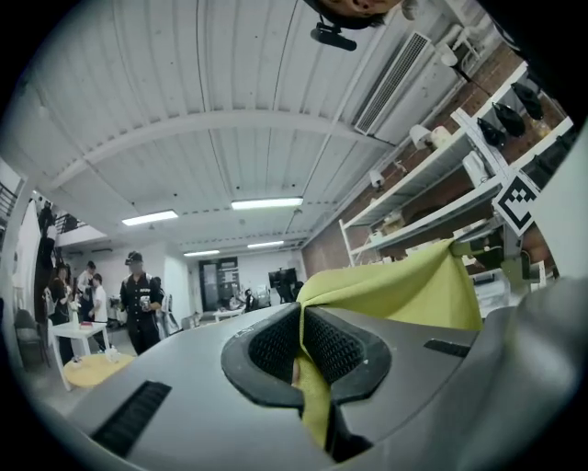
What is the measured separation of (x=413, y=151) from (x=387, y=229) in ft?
3.833

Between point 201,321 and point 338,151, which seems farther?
point 201,321

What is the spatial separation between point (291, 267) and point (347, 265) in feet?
8.766

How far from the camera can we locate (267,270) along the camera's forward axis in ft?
16.715

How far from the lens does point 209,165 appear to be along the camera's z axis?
1627 millimetres

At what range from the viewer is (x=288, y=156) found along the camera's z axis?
6.074ft

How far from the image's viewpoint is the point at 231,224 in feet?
11.252

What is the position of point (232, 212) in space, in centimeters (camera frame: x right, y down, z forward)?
(-138.9, -49.0, 280.7)

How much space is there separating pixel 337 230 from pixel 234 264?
3.845 meters

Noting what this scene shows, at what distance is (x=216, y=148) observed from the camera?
143.8 cm

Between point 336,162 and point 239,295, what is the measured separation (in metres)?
3.963

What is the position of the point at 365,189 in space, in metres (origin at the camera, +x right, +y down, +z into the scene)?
(1.260, -0.836, 2.372)

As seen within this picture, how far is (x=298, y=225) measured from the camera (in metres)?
4.487

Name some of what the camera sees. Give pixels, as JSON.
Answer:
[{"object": "tablecloth", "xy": [394, 289]}]

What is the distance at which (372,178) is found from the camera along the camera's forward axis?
1.495 m

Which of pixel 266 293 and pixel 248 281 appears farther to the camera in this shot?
pixel 248 281

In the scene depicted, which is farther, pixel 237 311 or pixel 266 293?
pixel 266 293

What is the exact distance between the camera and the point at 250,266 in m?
4.987
